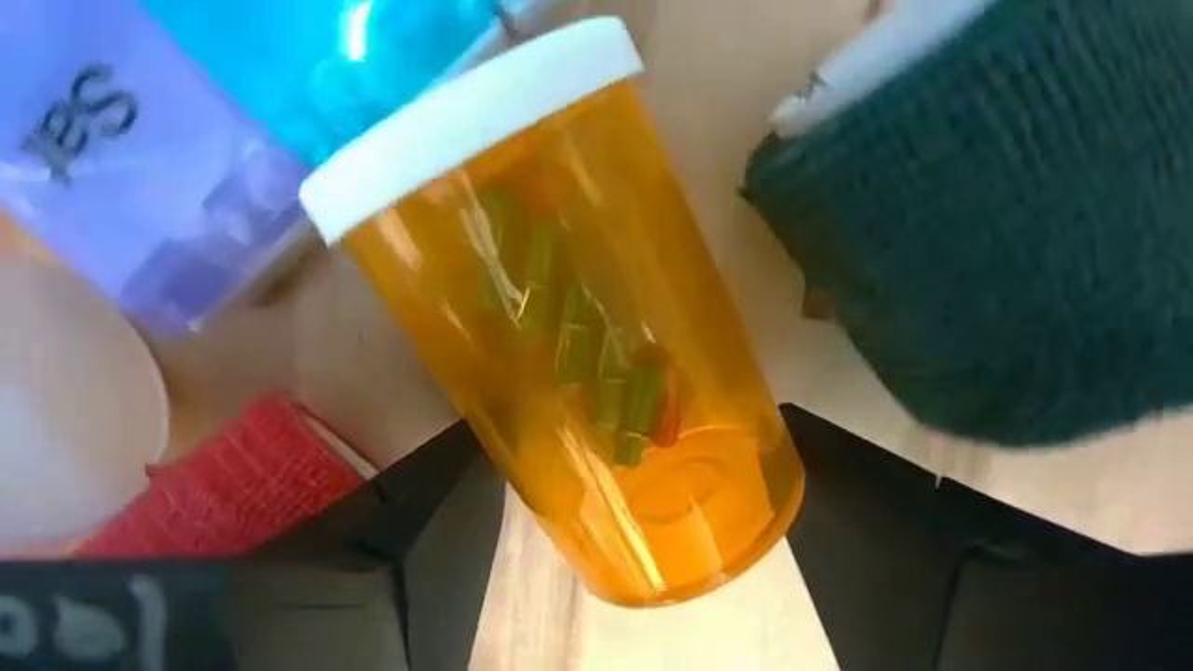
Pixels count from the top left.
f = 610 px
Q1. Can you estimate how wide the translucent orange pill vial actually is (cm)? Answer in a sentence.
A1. I'd estimate 4.0cm.

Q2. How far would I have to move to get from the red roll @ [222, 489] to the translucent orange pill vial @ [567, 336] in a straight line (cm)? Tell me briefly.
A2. Estimated: 5.9cm.

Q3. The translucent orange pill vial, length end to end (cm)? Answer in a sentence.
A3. I make the translucent orange pill vial about 7.4cm.

